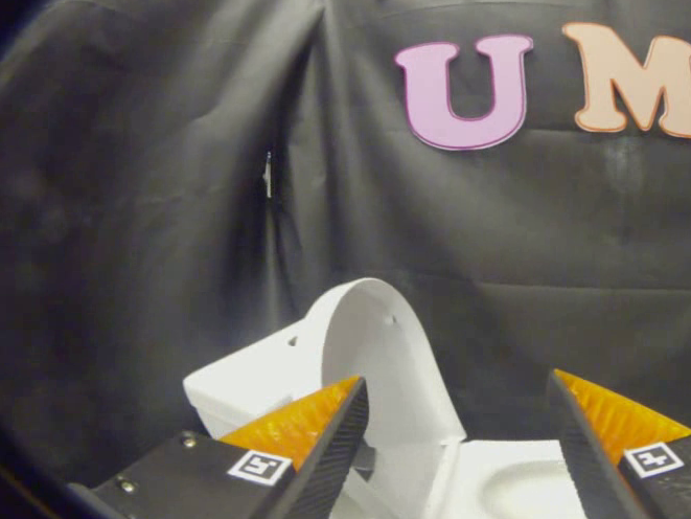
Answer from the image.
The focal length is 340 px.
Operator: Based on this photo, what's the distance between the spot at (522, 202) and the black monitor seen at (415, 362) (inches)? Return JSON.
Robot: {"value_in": null}
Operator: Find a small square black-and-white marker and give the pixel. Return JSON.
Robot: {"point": [260, 466]}
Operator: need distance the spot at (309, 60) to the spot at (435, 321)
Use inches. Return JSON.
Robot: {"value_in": 33.4}
